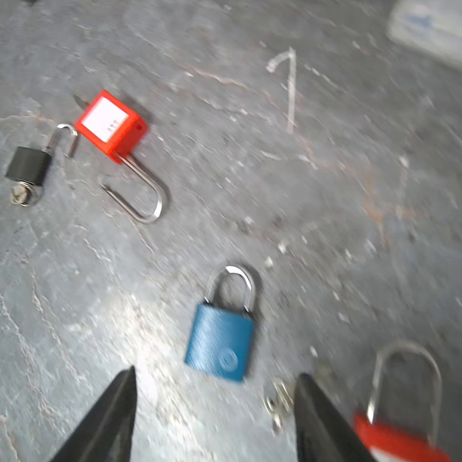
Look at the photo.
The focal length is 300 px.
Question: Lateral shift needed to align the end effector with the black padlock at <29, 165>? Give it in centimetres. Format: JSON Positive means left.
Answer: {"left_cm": 15.6}

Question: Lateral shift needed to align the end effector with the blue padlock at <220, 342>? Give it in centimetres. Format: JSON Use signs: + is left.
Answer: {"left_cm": -0.6}

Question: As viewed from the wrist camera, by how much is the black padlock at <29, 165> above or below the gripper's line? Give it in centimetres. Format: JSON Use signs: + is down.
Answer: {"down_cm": -0.3}

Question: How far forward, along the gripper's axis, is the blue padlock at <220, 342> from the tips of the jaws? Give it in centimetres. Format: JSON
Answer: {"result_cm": 6.6}

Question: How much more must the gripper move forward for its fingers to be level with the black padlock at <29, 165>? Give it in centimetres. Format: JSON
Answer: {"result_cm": 19.2}

